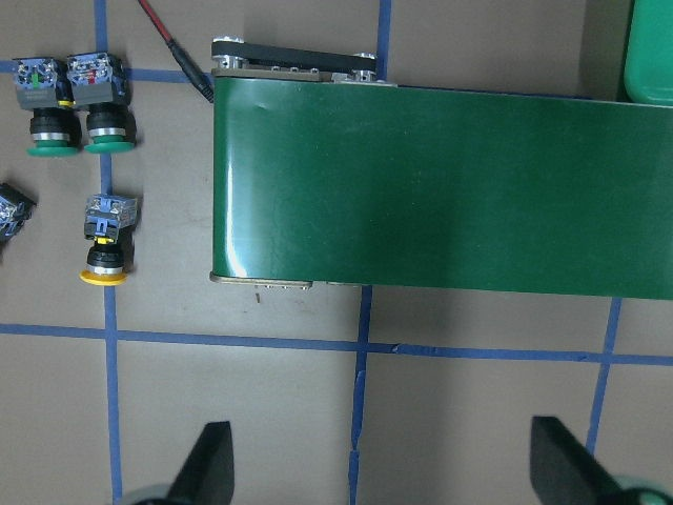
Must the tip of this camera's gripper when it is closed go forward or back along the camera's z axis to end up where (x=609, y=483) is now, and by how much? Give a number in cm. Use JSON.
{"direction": "back", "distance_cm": 5.0}

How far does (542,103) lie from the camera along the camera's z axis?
36.0cm

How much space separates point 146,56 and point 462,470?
497mm

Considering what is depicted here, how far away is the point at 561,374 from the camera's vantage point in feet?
1.574

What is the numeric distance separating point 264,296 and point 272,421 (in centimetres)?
13.0

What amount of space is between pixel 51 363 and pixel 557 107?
50.4 centimetres

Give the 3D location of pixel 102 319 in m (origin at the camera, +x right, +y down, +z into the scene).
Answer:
(-0.226, 0.062, 0.465)

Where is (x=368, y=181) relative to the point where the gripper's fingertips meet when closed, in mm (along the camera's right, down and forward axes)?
(10, -113, 209)

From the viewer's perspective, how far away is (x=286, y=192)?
1.212 ft

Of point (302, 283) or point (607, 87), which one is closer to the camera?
point (302, 283)

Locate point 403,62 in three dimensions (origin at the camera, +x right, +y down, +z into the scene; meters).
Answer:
(0.055, -0.165, 0.420)

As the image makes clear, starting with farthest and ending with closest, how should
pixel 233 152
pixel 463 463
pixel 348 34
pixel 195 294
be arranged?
pixel 463 463
pixel 195 294
pixel 348 34
pixel 233 152

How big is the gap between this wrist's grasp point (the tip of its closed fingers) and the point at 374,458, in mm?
369

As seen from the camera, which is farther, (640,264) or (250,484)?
(250,484)

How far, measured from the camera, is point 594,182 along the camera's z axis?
372 millimetres

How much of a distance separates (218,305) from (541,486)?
36.9cm

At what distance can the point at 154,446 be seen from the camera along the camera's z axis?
0.492m

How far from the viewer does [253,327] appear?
1.534ft

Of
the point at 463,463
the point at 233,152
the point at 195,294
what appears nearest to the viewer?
the point at 233,152

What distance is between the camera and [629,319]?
0.469 m

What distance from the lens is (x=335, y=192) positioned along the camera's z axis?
370mm

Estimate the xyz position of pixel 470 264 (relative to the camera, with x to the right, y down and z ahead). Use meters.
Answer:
(0.103, 0.008, 0.383)

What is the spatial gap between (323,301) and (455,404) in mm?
169

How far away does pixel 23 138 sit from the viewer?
0.436 metres

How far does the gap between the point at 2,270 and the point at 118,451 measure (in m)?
0.209

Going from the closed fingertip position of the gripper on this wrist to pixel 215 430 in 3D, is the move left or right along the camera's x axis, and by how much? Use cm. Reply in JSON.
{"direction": "left", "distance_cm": 4.7}

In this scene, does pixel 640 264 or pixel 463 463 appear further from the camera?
pixel 463 463
